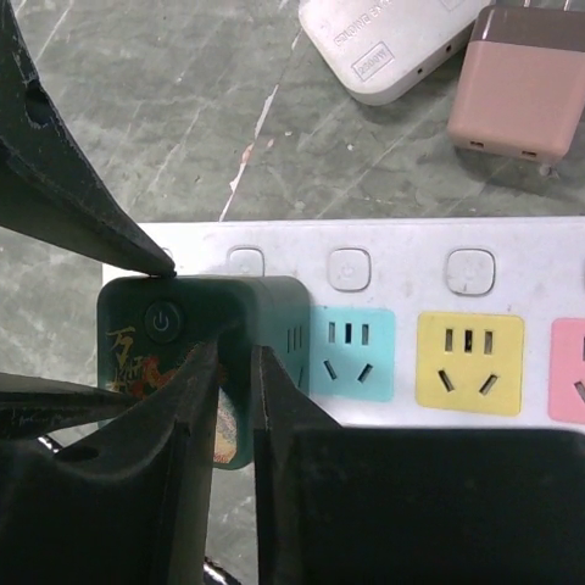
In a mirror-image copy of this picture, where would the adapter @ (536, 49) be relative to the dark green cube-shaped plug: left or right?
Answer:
Left
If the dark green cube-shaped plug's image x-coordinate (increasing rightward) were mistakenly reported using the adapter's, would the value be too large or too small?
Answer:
Too large
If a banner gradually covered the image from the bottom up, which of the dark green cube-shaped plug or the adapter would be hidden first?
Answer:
The dark green cube-shaped plug
